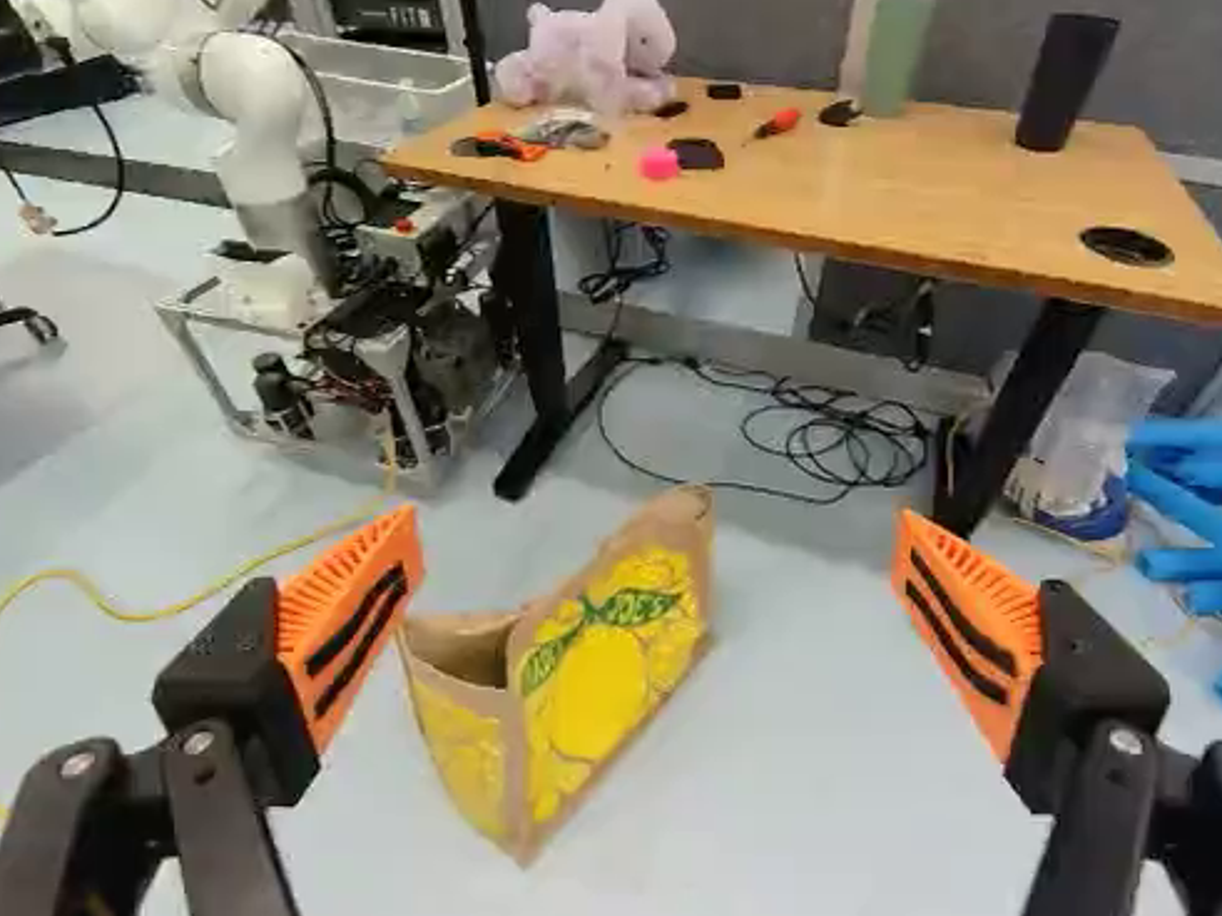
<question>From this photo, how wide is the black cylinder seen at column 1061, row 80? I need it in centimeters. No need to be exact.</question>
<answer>8 centimeters.</answer>
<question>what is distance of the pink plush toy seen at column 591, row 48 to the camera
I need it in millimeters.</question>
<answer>912 millimeters.</answer>
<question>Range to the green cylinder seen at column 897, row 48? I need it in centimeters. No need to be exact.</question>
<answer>92 centimeters.</answer>
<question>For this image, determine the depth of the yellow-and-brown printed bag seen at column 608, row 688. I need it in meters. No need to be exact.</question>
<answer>0.87 meters.</answer>
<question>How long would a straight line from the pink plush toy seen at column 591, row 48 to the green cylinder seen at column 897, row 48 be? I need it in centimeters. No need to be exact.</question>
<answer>47 centimeters.</answer>
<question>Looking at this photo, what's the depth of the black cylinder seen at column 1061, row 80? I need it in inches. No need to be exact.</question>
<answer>32 inches.</answer>
